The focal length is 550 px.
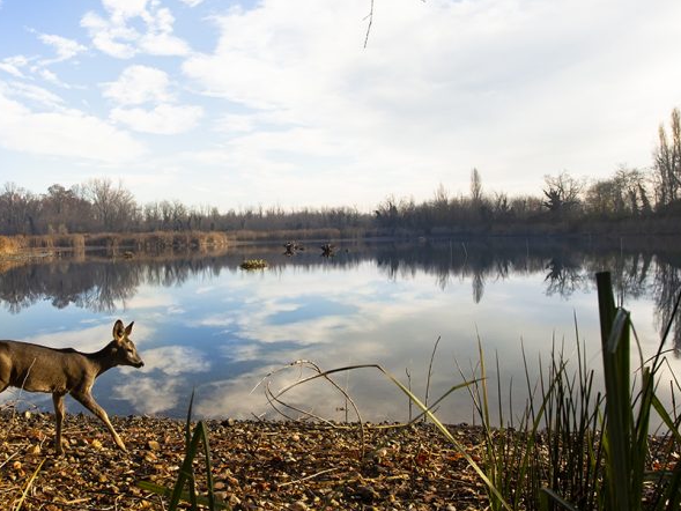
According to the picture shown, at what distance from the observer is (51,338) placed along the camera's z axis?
13531 millimetres

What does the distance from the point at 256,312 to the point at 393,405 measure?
1042 centimetres

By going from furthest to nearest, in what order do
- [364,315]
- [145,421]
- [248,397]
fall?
1. [364,315]
2. [248,397]
3. [145,421]

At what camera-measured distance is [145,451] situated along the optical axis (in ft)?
16.6

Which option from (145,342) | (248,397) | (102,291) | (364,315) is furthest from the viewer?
(102,291)

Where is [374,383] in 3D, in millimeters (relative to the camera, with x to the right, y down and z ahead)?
(579, 2438, 10608)

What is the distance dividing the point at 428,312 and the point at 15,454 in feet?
49.5

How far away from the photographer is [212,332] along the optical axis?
1522 cm

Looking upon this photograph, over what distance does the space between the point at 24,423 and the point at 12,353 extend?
104 inches

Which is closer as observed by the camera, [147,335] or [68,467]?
[68,467]

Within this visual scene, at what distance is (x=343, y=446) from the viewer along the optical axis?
5.66 metres

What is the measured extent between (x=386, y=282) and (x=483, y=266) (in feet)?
39.0

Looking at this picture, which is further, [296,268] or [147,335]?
[296,268]

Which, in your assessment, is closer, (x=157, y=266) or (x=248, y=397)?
(x=248, y=397)

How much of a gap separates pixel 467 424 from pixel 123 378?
6717mm

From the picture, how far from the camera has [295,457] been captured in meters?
5.26

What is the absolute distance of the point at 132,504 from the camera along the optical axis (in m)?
3.44

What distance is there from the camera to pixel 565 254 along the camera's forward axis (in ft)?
149

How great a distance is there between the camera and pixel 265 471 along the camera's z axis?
4.71 meters

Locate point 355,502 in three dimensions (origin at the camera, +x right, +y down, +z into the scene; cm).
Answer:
(9, 179, 400)

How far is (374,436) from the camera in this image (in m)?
6.15

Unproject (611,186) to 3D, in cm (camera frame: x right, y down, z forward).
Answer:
(3034, -773, 6794)

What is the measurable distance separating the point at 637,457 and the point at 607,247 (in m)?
54.6
